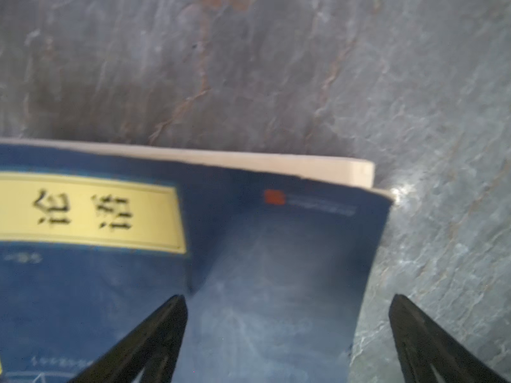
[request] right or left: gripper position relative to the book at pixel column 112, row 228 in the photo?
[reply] right
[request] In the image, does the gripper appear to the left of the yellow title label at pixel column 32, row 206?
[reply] no
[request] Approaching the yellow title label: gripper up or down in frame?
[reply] up
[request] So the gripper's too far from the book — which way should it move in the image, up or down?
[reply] up
